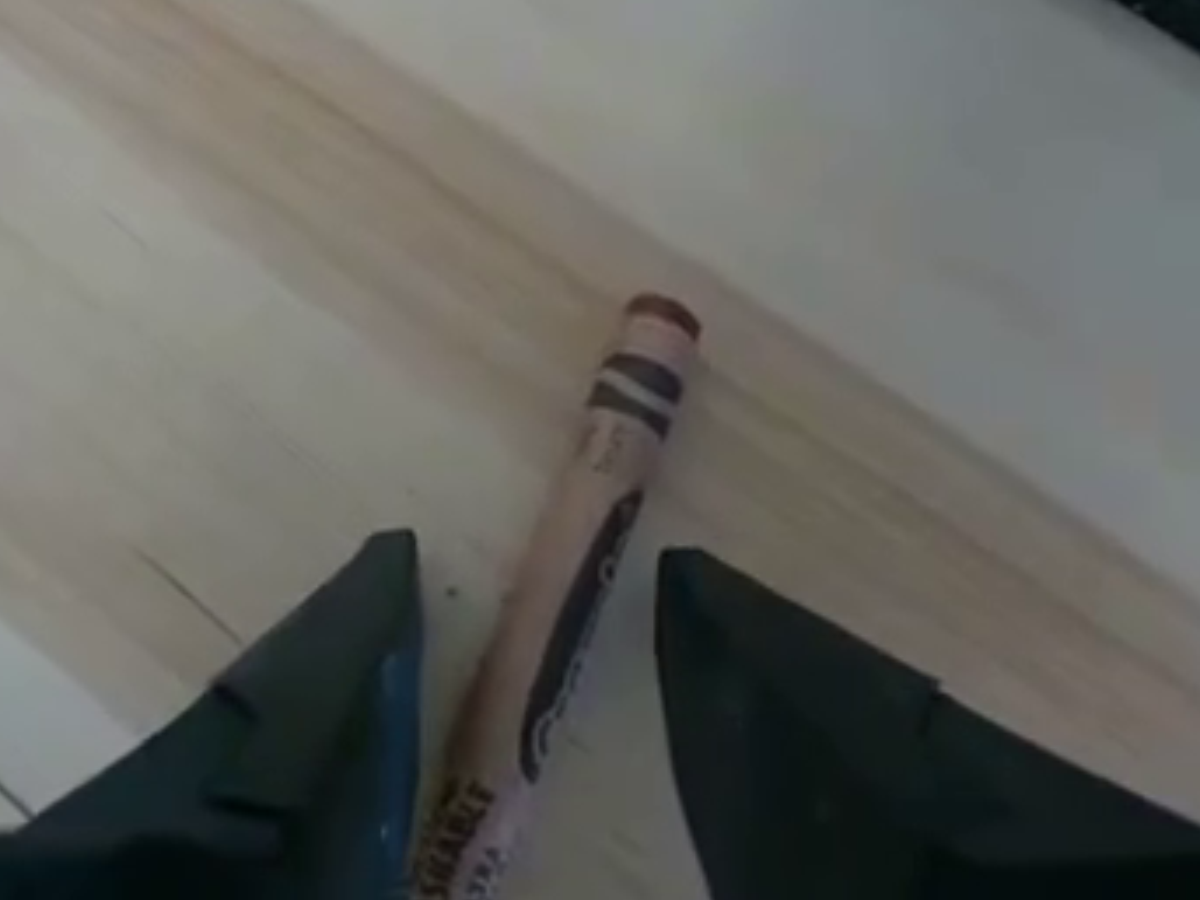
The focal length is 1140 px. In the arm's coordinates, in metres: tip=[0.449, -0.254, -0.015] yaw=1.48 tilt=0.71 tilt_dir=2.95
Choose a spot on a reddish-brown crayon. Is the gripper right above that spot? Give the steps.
Reddish-brown crayon: pixel (582, 562)
Where the gripper would land: (545, 597)
Offset right in the picture ≈ 0.000 m
Offset up in the picture ≈ -0.001 m
Picture right, in the arm's axes = (cos(yaw), sin(yaw)) = (cos(1.48), sin(1.48)) = (0.091, 0.996)
Picture up, in the arm's axes = (-sin(yaw), cos(yaw)) = (-0.996, 0.091)
Move = offset right * picture right + offset up * picture up = 0.000 * (0.091, 0.996) + (-0.001) * (-0.996, 0.091) = (0.001, 0.000) m
Goal = tip + move = (0.449, -0.254) + (0.001, 0.000) = (0.450, -0.254) m
Distance to move = sqrt(0.001^2 + 0.000^2) = 0.001 m
Lined up (within 0.02 m)? 0.001 < 0.02, so yes
